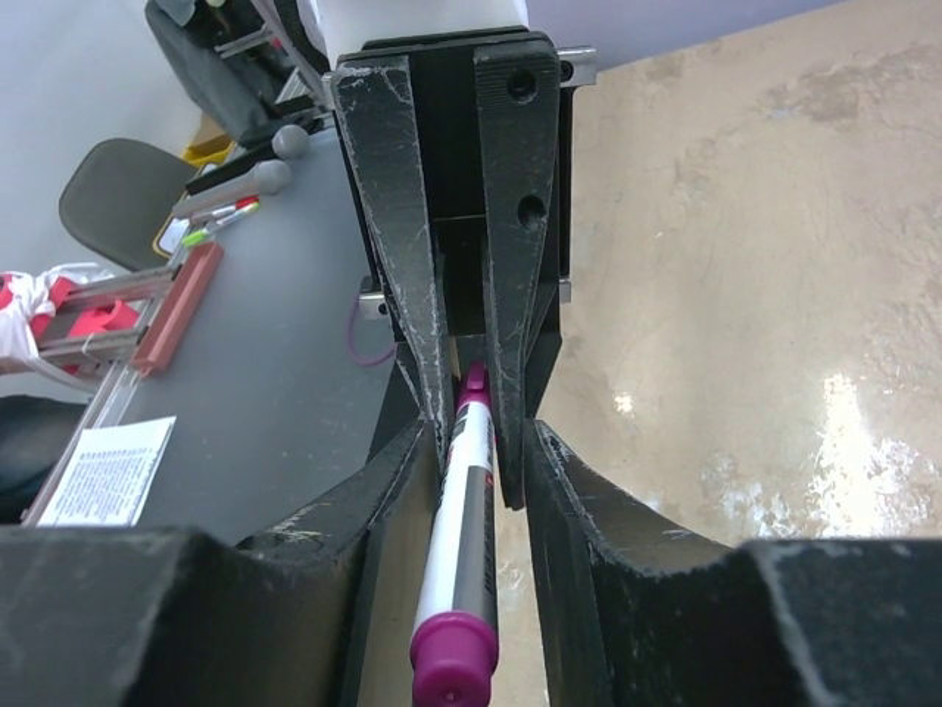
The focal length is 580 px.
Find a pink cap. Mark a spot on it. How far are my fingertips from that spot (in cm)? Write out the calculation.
Where the fingertips would meet: pixel (477, 432), depth: about 14.9 cm
Pink cap: pixel (452, 651), depth: about 7.0 cm
Ahead = object depth - fingertip depth = 7.0 - 14.9 = -7.9 cm
Right of the fingertips: about -0.2 cm
Down from the fingertips: about 1.7 cm
Total distance = sqrt(ahead^2 + right^2 + down^2) = sqrt((-7.9)^2 + (-0.2)^2 + 1.7^2) = 8.1 cm
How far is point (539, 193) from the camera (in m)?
0.159
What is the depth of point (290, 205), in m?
0.830
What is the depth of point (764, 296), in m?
0.457
